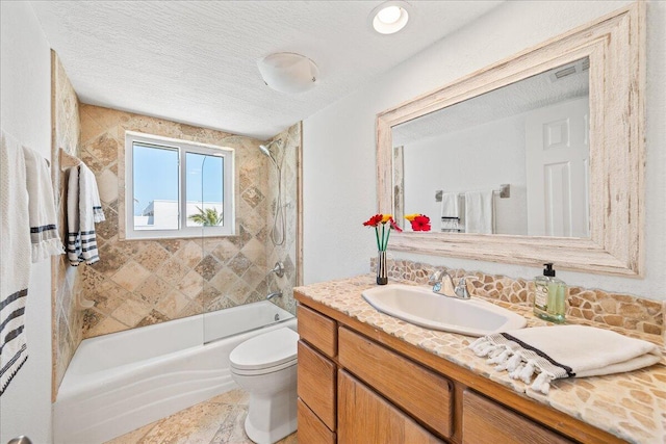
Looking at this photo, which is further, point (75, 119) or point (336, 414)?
point (75, 119)

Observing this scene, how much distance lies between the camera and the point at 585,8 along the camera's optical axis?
0.88m

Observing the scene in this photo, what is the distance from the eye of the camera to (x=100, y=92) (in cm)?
185

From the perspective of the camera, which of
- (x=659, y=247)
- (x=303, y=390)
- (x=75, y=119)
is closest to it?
(x=659, y=247)

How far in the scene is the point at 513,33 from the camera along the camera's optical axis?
1062mm

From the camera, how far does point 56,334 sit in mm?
1449

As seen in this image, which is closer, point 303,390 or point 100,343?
point 303,390

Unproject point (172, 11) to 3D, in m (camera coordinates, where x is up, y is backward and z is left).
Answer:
(0.94, -1.14, 0.72)

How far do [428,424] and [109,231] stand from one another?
8.64 feet

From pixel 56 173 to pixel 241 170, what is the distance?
1.45 metres

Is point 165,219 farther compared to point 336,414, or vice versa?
point 165,219

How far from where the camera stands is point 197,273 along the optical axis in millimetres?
2523

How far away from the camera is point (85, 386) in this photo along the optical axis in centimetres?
152

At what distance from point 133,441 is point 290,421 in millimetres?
958

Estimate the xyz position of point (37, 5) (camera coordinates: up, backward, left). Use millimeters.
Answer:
(936, -1104, 1276)

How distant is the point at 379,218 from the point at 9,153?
132cm

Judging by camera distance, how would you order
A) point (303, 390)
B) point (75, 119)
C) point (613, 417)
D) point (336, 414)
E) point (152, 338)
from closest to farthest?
point (613, 417) < point (336, 414) < point (303, 390) < point (75, 119) < point (152, 338)

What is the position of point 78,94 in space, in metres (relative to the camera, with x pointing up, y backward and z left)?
(0.95, -1.89, 1.88)

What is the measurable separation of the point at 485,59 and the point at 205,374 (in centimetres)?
261

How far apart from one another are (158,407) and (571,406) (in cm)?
223

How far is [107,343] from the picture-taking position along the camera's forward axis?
2.04 m

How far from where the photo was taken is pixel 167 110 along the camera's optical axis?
7.10 feet

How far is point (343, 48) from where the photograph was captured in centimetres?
138
